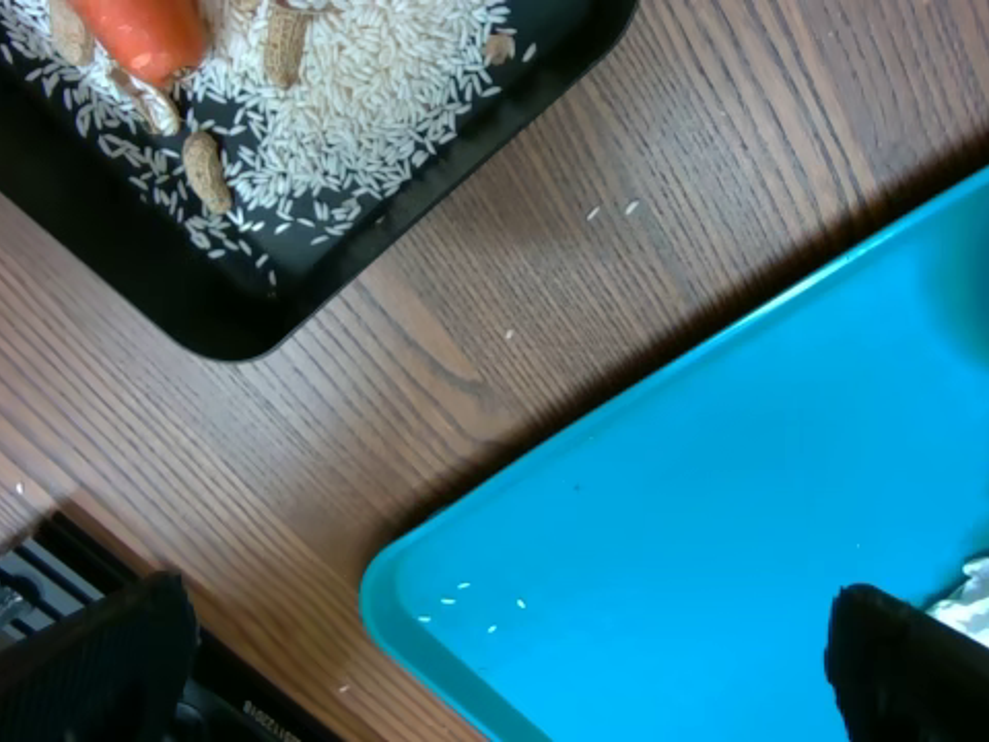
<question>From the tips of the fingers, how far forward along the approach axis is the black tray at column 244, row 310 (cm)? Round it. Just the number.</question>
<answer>17</answer>
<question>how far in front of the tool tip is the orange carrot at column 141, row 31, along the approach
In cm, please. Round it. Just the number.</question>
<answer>14</answer>
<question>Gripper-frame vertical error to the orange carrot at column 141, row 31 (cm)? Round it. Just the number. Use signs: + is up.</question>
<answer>8</answer>
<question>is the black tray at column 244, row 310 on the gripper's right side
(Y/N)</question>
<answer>N.</answer>
